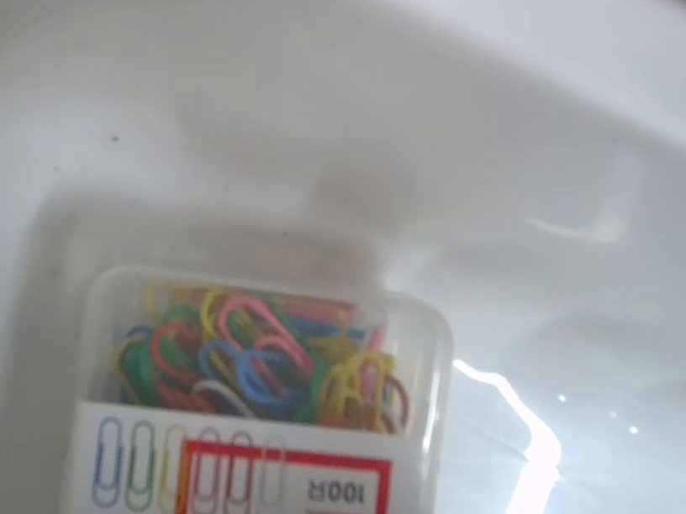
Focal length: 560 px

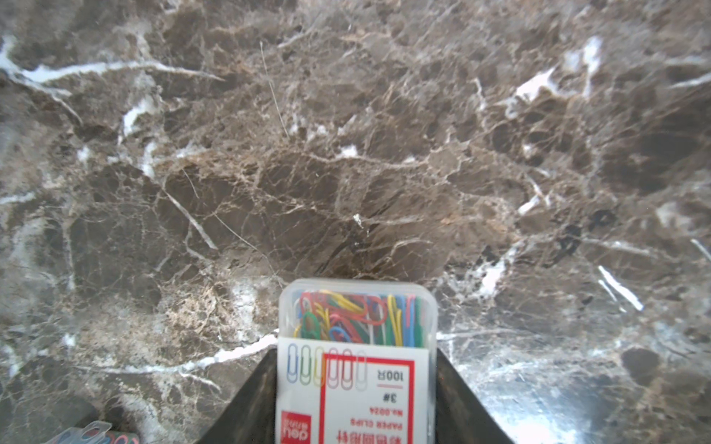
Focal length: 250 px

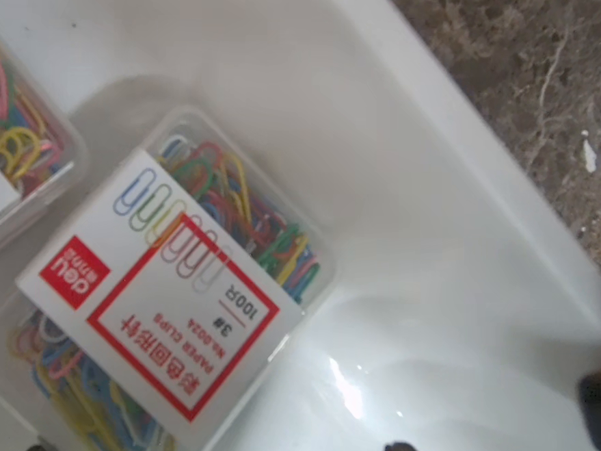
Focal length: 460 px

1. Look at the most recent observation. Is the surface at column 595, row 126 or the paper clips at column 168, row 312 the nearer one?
The paper clips at column 168, row 312.
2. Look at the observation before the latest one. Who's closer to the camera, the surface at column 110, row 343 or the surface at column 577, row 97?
The surface at column 577, row 97.
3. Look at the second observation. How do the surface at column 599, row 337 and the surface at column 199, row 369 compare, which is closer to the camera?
The surface at column 599, row 337.
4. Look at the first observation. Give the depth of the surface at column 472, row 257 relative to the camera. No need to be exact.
11 cm.
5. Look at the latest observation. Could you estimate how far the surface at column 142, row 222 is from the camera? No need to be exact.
9 cm.
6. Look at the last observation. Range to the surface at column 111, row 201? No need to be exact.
9 cm.
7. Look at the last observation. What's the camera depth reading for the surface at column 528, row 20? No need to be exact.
19 cm.
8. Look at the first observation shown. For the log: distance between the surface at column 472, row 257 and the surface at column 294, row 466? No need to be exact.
5 cm.
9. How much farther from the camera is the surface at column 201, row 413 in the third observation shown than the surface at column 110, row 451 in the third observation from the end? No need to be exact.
2 cm.
